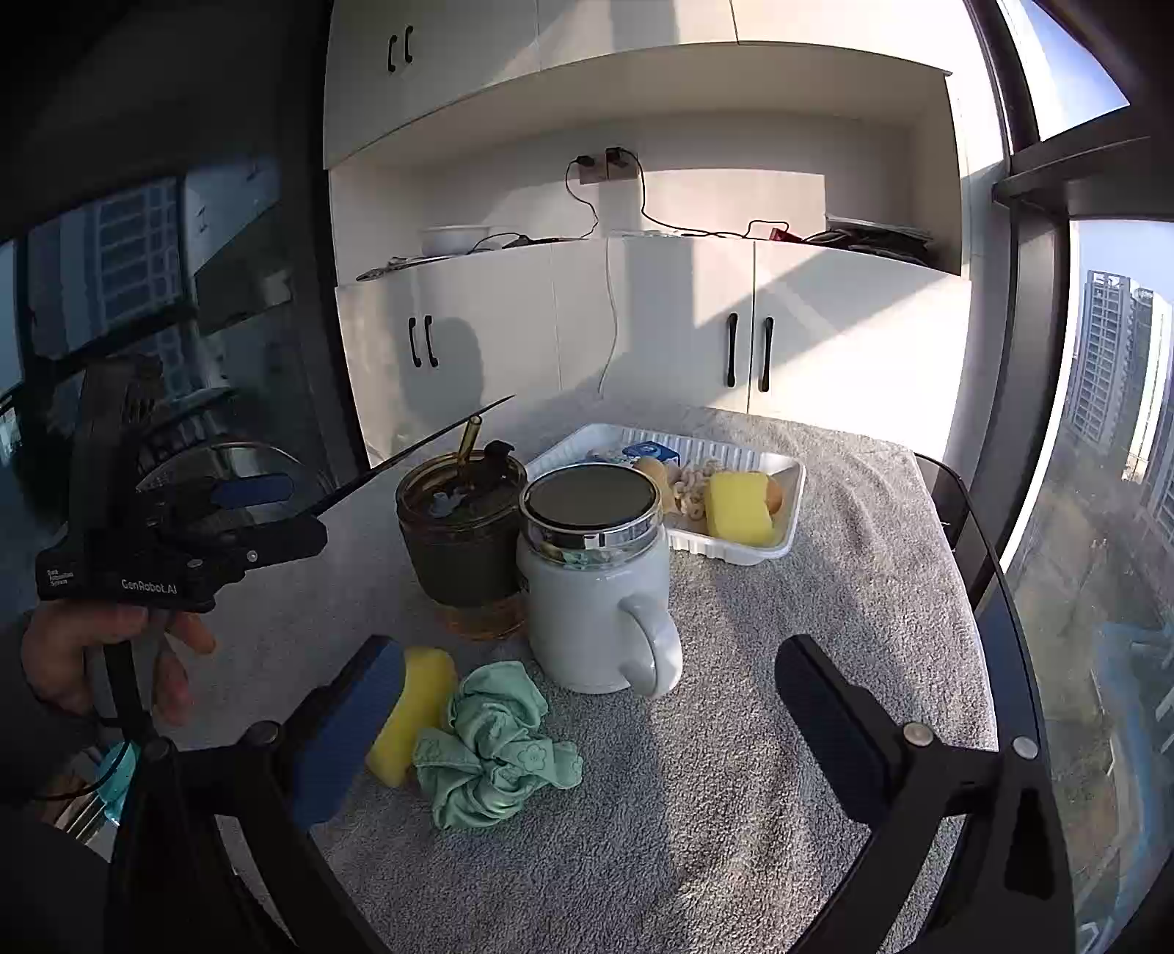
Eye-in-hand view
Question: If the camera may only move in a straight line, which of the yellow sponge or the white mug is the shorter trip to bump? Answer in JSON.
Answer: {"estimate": "the white mug"}

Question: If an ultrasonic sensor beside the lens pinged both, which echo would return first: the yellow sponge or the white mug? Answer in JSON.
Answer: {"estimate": "the white mug"}

